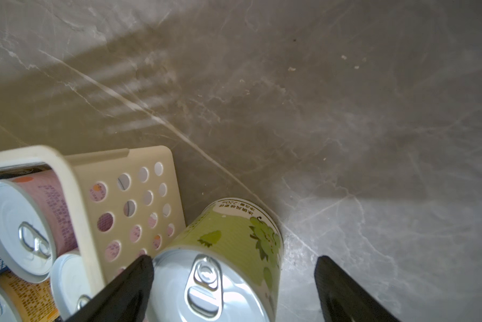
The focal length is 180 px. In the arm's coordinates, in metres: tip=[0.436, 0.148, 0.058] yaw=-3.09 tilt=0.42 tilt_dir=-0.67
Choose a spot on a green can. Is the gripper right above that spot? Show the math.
Green can: pixel (234, 229)
Spot straight below the gripper: (231, 265)
Offset right in the image: about -0.002 m
Offset up in the image: about 0.012 m
Image right, in the arm's axes = (cos(yaw), sin(yaw)) = (cos(-3.09), sin(-3.09)) = (-0.999, -0.052)
Image up, in the arm's axes = (-sin(yaw), cos(yaw)) = (0.052, -0.999)
Move = offset right * image right + offset up * image up = -0.002 * (-0.999, -0.052) + 0.012 * (0.052, -0.999) = (0.003, -0.012) m
Goal = tip + move = (0.436, 0.148) + (0.003, -0.012) = (0.439, 0.136) m
Length of the move = sqrt(0.003^2 + (-0.012)^2) = 0.012 m
Lined up (within 0.02 m)? 0.012 < 0.02, so yes
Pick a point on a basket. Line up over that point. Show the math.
Basket: pixel (124, 195)
Spot straight below the gripper: (231, 265)
Offset right in the image: about -0.055 m
Offset up in the image: about 0.034 m
Image right, in the arm's axes = (cos(yaw), sin(yaw)) = (cos(-3.09), sin(-3.09)) = (-0.999, -0.052)
Image up, in the arm's axes = (-sin(yaw), cos(yaw)) = (0.052, -0.999)
Move = offset right * image right + offset up * image up = -0.055 * (-0.999, -0.052) + 0.034 * (0.052, -0.999) = (0.057, -0.031) m
Goal = tip + move = (0.436, 0.148) + (0.057, -0.031) = (0.493, 0.117) m
Length of the move = sqrt(0.057^2 + (-0.031)^2) = 0.065 m
Already lined up (within 0.02 m)? 0.065 >= 0.02, so no
